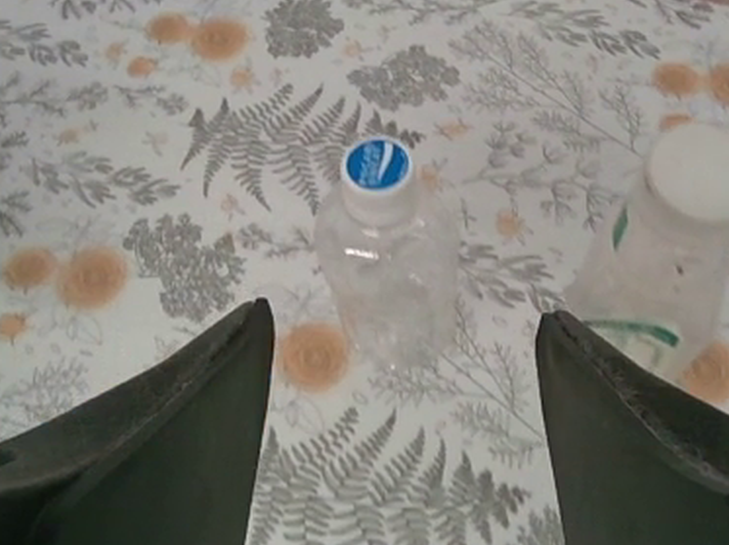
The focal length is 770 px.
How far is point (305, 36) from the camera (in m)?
0.549
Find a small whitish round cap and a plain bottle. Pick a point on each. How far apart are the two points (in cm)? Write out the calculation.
Small whitish round cap: pixel (376, 182), depth ≈ 29.8 cm
Plain bottle: pixel (389, 235), depth ≈ 32.0 cm
Difference across the image ≈ 2.1 cm
Depth difference = 32.0 - 29.8 = 2.2 cm
Distance = √(difference across the image² + depth difference²) = √(2.1² + 2.2²) = 3.0 cm
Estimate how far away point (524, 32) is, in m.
0.544
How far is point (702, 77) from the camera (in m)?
0.519
